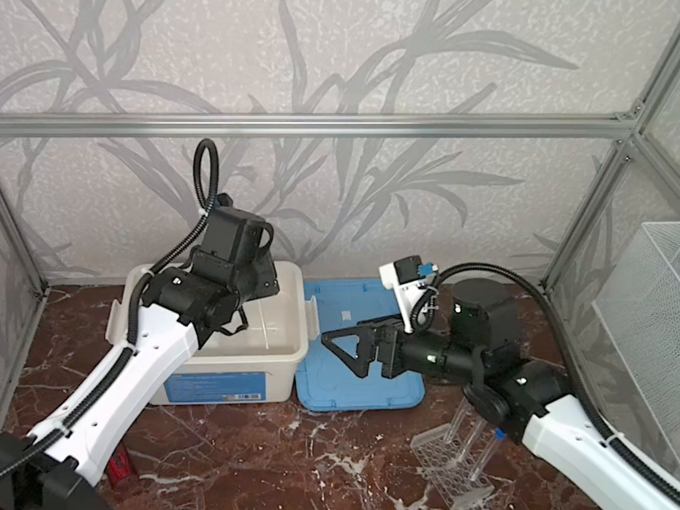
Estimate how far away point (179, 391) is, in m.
0.97
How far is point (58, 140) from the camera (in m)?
1.00
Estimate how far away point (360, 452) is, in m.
0.97
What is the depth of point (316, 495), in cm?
92.0
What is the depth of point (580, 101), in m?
0.95
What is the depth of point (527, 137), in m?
1.02
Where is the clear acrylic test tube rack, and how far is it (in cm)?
(458, 457), 93.8 cm
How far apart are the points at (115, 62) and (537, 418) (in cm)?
83.3
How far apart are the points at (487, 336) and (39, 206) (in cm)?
93.3
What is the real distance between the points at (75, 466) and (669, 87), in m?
1.07
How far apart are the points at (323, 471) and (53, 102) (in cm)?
80.8
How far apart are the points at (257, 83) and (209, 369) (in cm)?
50.2
